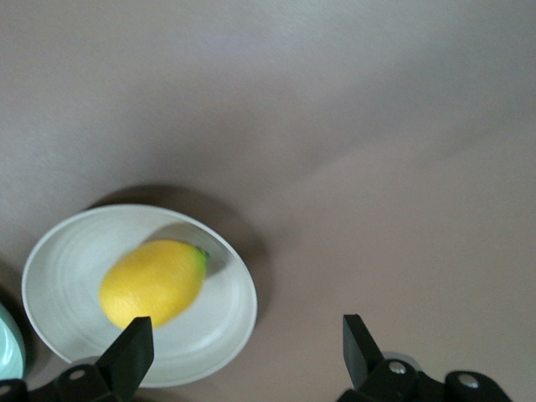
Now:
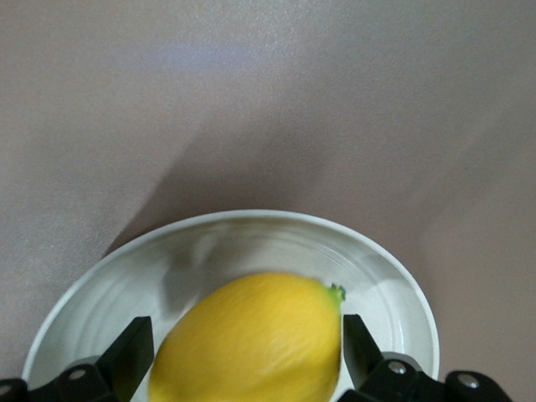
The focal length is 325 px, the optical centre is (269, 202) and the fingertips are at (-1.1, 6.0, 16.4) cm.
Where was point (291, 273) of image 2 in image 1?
[184, 241]
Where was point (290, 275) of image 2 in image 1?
[182, 242]
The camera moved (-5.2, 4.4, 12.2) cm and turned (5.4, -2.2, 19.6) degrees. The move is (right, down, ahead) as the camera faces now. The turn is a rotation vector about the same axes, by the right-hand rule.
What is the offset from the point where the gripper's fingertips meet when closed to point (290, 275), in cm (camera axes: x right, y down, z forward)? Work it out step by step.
In image 1: (182, 242)
Lens distortion: small
With the camera's turn undone = (182, 242) rotated by (-5.4, 2.2, -19.6) degrees = (217, 298)
Disparity in x = 217 - 290 = -73 px
Pixels from centre = 217 - 269 = -52 px
Depth = (focal length * move right - pixels from centre * move ahead) / disparity = (325 * (-5.2) - (-52) * 12.2) / (-73) = (-1690 - (-634.4)) / (-73) = -1055.6 / (-73) = 14.5 cm
Right of the camera = (x - centre x) * depth / focal length = (290 - 269) * 14.5 / 325 = 0.9 cm
Down from the camera = (y - centre y) * depth / focal length = (275 - 202) * 14.5 / 325 = 3.3 cm
Offset = (right, down, depth) - fingertips = (0.9, 3.3, 14.5) - (-1.1, 6.0, 16.4) = (2.0, -2.7, -1.9) cm
Would closing now pinch that exact spot? no
